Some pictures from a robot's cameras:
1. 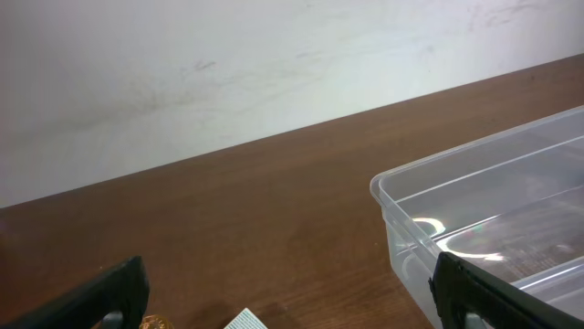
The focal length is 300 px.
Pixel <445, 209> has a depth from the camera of 29.5cm.
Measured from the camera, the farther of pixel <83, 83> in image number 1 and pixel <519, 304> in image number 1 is pixel <83, 83> in image number 1.
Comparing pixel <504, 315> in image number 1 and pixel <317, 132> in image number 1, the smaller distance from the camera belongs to pixel <504, 315> in image number 1.
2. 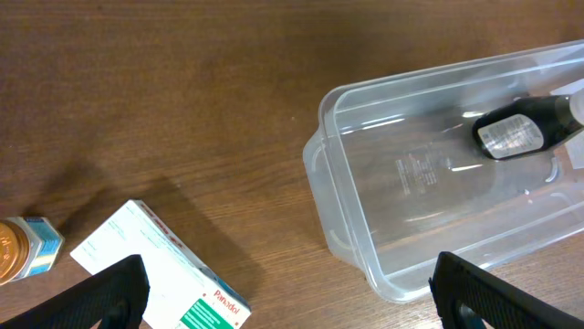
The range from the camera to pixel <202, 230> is 24.3cm.
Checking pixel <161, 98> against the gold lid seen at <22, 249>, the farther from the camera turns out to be pixel <161, 98>.
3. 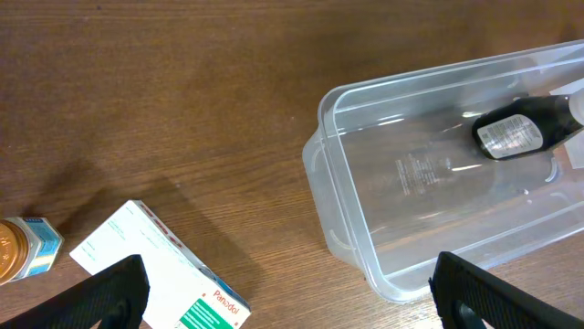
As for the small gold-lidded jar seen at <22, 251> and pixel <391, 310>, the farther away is pixel <391, 310>.
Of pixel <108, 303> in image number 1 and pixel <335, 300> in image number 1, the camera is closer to pixel <108, 303> in image number 1.
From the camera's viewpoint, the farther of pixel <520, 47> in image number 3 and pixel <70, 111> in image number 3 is pixel <520, 47> in image number 3.
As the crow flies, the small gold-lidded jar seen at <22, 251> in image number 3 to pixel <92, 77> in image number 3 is 14.5cm.
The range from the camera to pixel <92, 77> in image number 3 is 24.7cm.
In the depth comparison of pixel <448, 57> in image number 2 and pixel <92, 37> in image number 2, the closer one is pixel <92, 37> in image number 2.
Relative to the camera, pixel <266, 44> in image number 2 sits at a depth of 28.8cm.
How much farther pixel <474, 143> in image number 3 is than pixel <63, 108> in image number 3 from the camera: 8.0cm.
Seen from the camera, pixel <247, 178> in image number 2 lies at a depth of 25.9cm.
